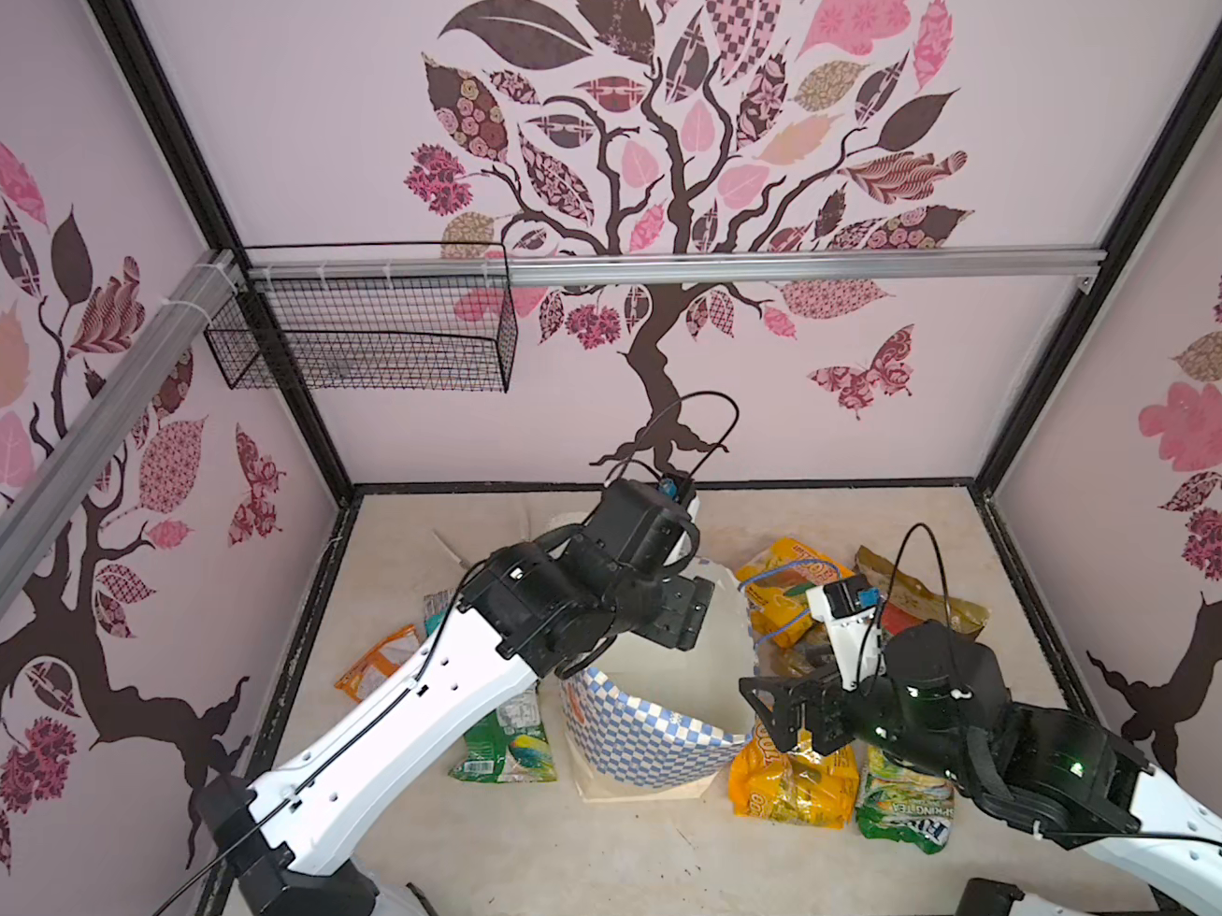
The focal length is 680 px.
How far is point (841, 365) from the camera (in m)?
1.112
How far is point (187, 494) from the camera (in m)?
0.856
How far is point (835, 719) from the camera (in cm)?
57.7
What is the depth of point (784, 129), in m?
0.823
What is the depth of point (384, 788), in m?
0.429
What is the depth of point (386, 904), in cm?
54.7
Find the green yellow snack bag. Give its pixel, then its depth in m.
(890, 801), 0.853 m
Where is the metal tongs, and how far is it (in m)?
(450, 551), 1.123 m
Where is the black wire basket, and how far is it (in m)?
(336, 335), 1.242 m
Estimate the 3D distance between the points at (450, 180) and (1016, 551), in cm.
108.2
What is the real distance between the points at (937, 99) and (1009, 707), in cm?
72.4
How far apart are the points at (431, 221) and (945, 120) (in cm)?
65.6
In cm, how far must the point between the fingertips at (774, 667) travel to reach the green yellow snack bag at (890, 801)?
32.7
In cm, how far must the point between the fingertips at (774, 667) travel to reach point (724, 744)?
9.6
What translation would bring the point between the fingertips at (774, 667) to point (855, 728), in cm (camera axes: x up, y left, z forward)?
-3.3, -4.7, -10.3
